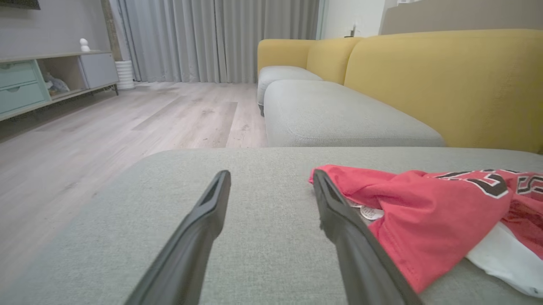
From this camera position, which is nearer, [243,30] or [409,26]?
[409,26]

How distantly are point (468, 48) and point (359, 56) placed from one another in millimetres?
787

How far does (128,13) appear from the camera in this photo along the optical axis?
9.629ft

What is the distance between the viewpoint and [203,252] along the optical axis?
7.1 centimetres

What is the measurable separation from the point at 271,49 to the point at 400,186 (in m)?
2.929

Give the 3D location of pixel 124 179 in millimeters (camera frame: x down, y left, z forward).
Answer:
(32, 257, 358)

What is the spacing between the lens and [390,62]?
41.18 inches

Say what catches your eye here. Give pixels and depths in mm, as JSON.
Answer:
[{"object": "garment", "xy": [424, 220], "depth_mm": 208}]

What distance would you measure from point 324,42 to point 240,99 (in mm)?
1080

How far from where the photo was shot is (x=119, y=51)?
261.1 centimetres

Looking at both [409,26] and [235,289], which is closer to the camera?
[235,289]

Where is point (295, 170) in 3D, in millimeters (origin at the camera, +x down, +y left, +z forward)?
(15, -43, 365)

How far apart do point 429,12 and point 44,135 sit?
2.617 metres

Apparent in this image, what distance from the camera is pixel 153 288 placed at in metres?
0.053

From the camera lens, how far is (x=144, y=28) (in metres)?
3.039

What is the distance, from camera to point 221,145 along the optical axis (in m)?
1.325

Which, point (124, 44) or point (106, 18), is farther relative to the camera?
point (124, 44)

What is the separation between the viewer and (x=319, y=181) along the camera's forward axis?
98 millimetres
